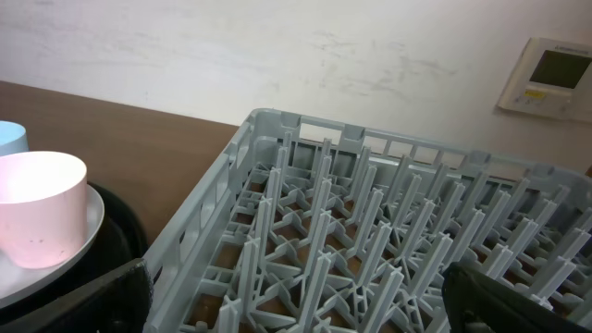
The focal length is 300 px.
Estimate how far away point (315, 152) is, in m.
0.468
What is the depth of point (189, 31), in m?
0.555
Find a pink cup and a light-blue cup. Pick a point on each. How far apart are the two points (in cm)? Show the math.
Pink cup: at (42, 175), depth ≈ 27.3 cm
Light-blue cup: at (15, 146), depth ≈ 27.9 cm
Offset across the image ≈ 4.0 cm
Depth offset = 27.9 - 27.3 = 0.6 cm
Straight-line distance = √(offset across the image² + depth offset²) = √(4.0² + 0.6²) = 4.0 cm
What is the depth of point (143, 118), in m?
0.585
